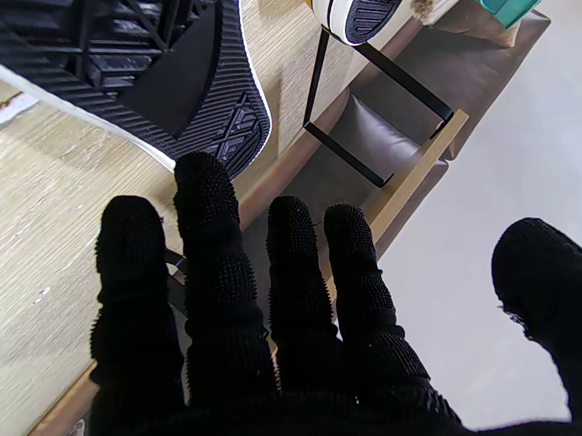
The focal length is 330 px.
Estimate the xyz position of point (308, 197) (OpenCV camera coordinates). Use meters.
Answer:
(0.028, -0.032, 0.518)

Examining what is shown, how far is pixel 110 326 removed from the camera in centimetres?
8.7

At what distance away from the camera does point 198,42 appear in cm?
10.8

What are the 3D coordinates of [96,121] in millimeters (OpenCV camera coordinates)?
(-58, -29, 99)

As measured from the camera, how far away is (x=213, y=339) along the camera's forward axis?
0.08m

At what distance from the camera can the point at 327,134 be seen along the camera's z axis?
535mm

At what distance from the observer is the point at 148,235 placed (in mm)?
92

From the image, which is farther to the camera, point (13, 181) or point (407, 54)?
point (407, 54)

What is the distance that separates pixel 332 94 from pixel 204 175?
1.517 ft

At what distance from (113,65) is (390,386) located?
119 mm

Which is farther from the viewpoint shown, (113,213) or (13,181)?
(13,181)

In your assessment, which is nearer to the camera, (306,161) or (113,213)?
(113,213)

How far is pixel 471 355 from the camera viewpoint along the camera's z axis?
0.48 metres

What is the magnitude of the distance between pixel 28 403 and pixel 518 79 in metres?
0.85

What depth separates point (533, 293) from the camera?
0.251 feet

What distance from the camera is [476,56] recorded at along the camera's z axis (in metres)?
0.59

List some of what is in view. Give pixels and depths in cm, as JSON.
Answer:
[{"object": "sole", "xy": [190, 72], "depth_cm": 11.5}]

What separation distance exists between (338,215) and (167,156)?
0.247 feet
